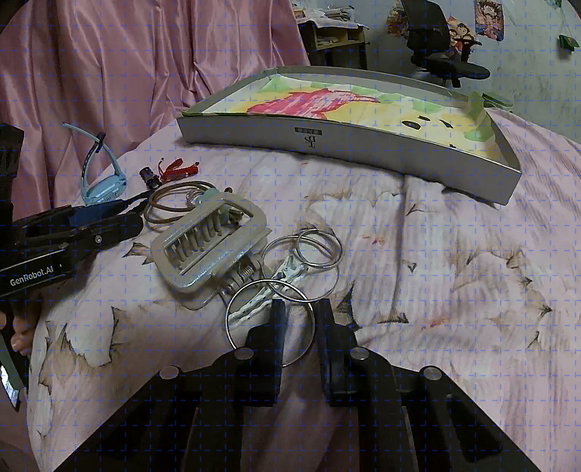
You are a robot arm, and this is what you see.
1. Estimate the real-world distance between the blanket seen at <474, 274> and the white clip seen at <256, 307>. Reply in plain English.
Measured point to point, the blanket seen at <474, 274> and the white clip seen at <256, 307> are 11.7 centimeters apart.
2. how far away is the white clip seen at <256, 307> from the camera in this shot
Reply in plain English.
The depth of the white clip seen at <256, 307> is 11.3 centimeters.
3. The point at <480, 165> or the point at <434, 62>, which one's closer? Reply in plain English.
Between the point at <434, 62> and the point at <480, 165>, the lens is nearest to the point at <480, 165>.
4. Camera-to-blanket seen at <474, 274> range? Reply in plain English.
The camera is separated from the blanket seen at <474, 274> by 10.3 centimeters.
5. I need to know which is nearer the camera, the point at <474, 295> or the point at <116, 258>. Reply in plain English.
In this photo, of the point at <474, 295> and the point at <116, 258>, the one closer to the camera is the point at <474, 295>.
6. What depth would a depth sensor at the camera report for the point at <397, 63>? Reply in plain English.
The point at <397, 63> sits 142.1 centimeters from the camera.
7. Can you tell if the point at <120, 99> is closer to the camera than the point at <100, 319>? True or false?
False
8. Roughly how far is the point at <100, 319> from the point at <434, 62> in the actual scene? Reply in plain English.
The point at <434, 62> lies at a distance from the point at <100, 319> of about 169.3 centimeters.
